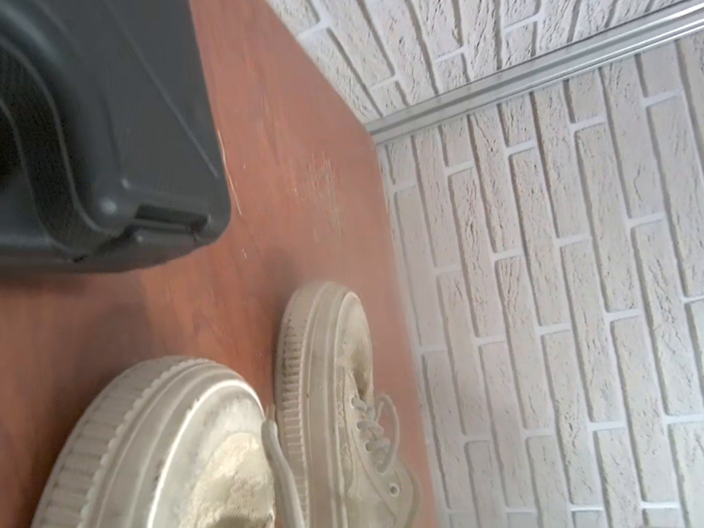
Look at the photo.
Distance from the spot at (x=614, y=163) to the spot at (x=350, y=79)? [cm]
The 3D distance between the spot at (x=350, y=79) and the spot at (x=614, y=163) comes to 39.5 cm.

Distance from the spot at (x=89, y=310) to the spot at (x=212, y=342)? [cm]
The 3D distance between the spot at (x=212, y=342) and the spot at (x=89, y=310) comes to 7.9 cm.

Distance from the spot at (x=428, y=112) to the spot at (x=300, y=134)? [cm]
The 3D distance between the spot at (x=300, y=134) and the spot at (x=428, y=112) comes to 39.9 cm.

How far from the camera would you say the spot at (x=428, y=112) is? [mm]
The distance from the camera to the spot at (x=428, y=112) is 797 mm.

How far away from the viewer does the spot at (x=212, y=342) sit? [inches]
The spot at (x=212, y=342) lies at roughly 9.5 in from the camera.

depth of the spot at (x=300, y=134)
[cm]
The z-distance from the camera to the spot at (x=300, y=134) is 45.3 cm.

